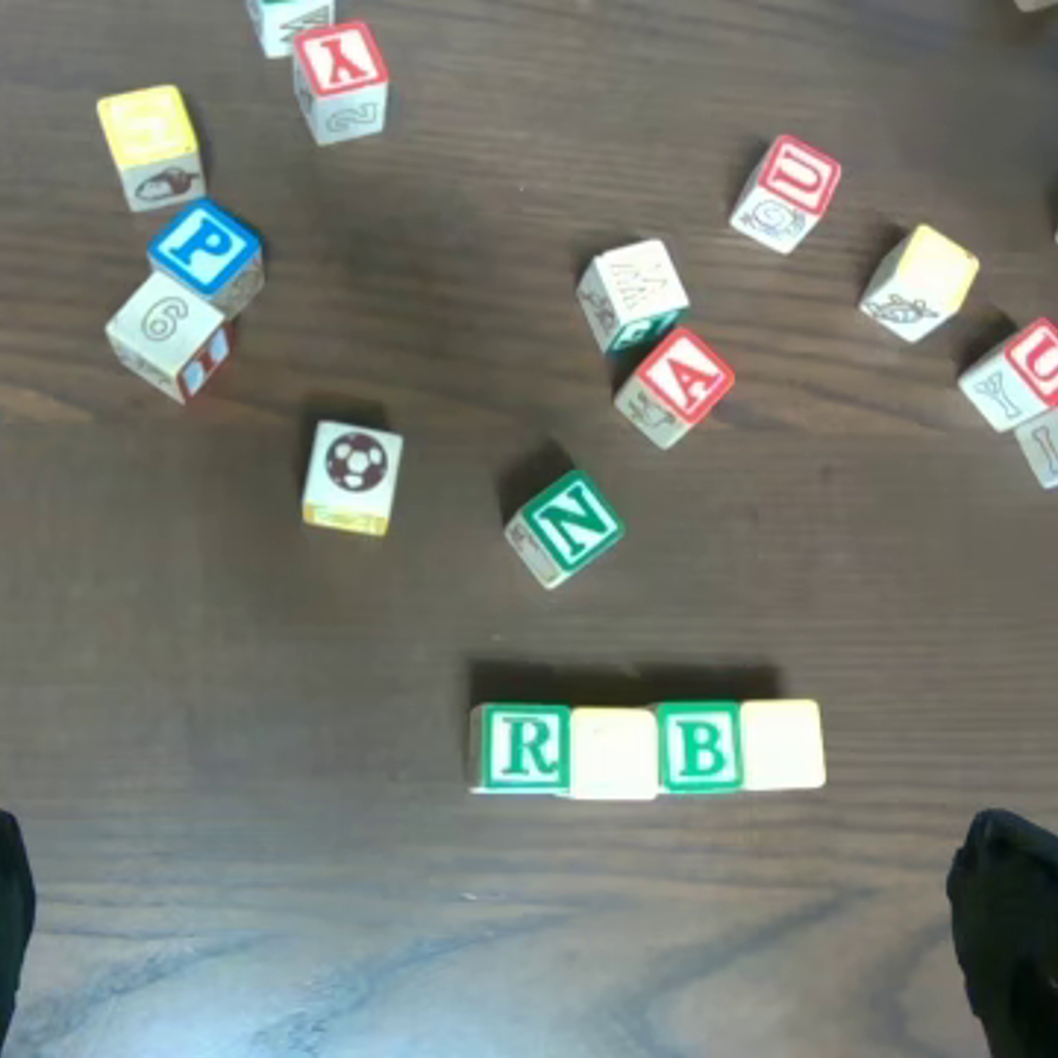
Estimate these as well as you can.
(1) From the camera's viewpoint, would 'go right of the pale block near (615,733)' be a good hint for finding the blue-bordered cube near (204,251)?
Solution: No.
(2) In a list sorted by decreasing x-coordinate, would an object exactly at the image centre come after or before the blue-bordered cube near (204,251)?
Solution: Before.
